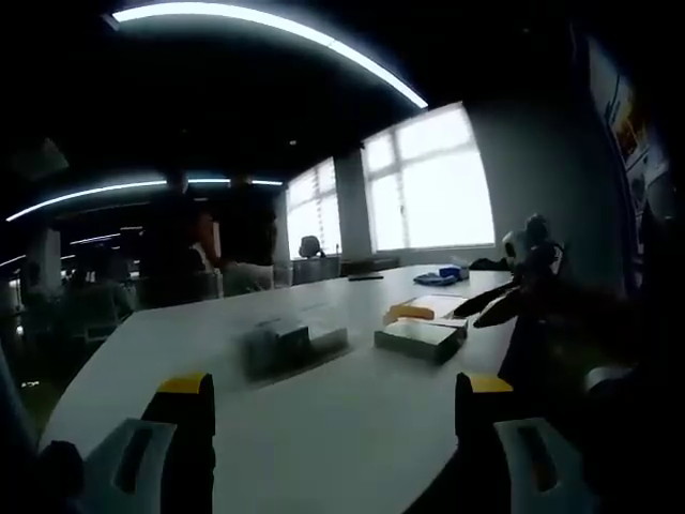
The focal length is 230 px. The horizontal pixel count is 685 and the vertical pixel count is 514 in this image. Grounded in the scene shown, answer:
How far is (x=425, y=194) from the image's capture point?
102.49 inches

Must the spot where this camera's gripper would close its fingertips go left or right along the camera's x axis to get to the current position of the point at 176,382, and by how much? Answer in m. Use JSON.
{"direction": "left", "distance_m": 0.069}

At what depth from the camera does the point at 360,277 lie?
1.341 metres

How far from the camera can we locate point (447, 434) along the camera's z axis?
14.2 centimetres

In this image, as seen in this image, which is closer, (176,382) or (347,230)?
(176,382)

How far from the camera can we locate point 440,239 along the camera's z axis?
2.540 m

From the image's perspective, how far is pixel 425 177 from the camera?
256.0 cm

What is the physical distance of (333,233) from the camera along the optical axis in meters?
3.958

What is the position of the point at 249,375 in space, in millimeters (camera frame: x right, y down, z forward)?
(-130, 153, 286)

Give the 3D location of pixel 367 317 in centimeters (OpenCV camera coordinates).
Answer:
(7.0, 11.8, 55.0)

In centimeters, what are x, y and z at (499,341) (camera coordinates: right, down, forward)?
(26.6, 11.8, 29.4)

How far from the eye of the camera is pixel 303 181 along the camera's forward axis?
4.496 metres

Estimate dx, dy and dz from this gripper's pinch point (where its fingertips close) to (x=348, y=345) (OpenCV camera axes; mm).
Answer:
(18, 82, 261)

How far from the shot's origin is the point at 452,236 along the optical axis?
2.412m

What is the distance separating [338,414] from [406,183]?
3.044m

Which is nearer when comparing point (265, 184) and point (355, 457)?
point (355, 457)

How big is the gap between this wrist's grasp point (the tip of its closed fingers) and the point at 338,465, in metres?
0.103

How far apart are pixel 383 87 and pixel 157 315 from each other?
3.222 meters

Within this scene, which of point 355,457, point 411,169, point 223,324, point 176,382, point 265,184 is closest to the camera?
point 176,382

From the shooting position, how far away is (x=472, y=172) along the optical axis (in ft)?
6.790

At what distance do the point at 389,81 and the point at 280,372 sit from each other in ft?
7.832

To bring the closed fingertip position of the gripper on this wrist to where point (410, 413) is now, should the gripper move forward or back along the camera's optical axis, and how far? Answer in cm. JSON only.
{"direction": "forward", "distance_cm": 5.9}

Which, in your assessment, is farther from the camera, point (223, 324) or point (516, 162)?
point (516, 162)

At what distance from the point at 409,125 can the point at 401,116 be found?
7.99 inches

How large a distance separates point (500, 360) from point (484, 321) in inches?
4.06

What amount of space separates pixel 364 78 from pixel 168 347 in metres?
3.065

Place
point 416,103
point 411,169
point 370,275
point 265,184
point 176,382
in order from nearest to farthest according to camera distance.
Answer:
1. point 176,382
2. point 370,275
3. point 416,103
4. point 411,169
5. point 265,184
